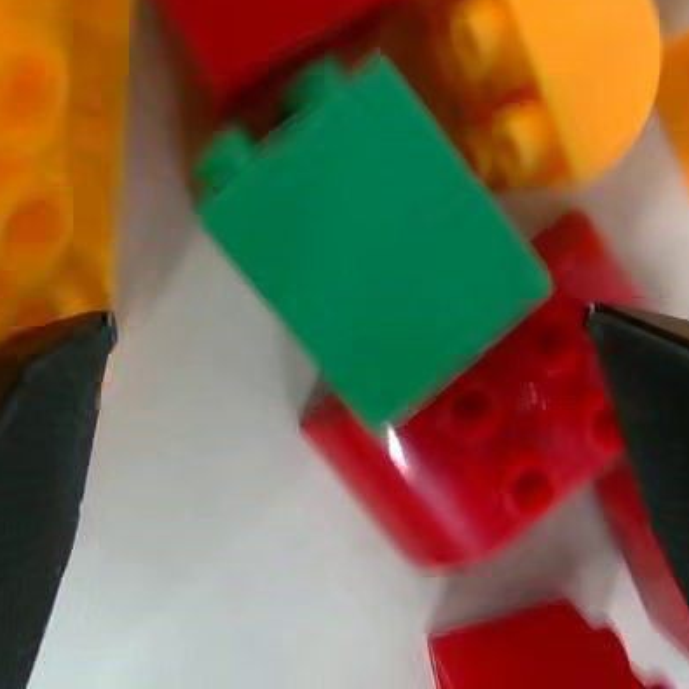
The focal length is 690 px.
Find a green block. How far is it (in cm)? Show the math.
Pixel: (353, 218)
Edges: (283, 126), (470, 363)
Size in pixels = sqrt((470 - 283)^2 + (363 - 126)^2) = 302 px
Actual size: about 3.8 cm
Depth = focal length * actual size / size in pixels = 690 * 3.8 / 302 = 8.7 cm
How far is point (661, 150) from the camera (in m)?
0.12
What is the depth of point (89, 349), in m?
0.09
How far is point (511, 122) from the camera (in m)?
0.09
